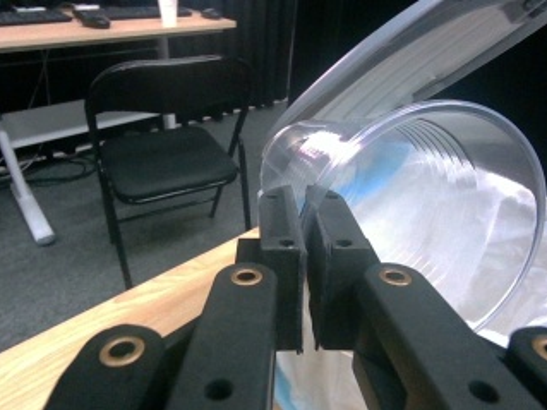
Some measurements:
Input: Pixel column 158, row 259 is how far from pixel column 280, row 213 in cm?
Output: 138.0 cm.
Input: Is pixel column 492, row 42 or pixel column 23, row 241 the nearer one?
Output: Pixel column 492, row 42.
Input: Pixel column 23, row 241 from pixel column 60, row 313, distance in cm?
Output: 45.2 cm.
Input: Could you estimate how far pixel column 158, row 259 is from the camera in cm?
Output: 139.0 cm.
